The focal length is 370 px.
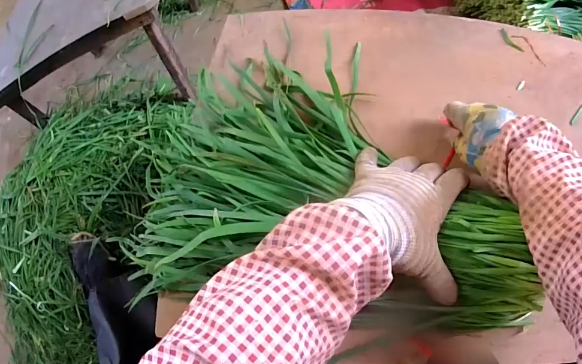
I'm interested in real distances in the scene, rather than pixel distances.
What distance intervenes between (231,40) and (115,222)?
489mm

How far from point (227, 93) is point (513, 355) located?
0.479 metres

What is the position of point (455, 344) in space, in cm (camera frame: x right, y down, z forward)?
(16.8, 16.9, 32.8)

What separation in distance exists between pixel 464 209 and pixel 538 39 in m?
0.351

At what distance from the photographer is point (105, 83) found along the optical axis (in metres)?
1.148

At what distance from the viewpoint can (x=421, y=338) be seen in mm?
336

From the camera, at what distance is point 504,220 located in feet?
0.941

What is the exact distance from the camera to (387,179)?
31.7 centimetres

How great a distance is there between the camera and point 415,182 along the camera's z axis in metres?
0.312

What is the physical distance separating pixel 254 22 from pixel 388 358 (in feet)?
1.642

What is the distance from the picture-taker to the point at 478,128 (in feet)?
1.094

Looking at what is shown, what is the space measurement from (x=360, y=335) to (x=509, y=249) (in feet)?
0.588

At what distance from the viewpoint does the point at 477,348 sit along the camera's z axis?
1.058 feet

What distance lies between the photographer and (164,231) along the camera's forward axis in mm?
379

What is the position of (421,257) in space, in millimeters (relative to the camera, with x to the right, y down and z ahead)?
(104, 60, 278)

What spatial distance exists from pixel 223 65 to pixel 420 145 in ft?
0.996

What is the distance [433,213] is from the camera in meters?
0.294

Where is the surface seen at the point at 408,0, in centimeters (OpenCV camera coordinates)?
(32.9, -56.4, 98.4)
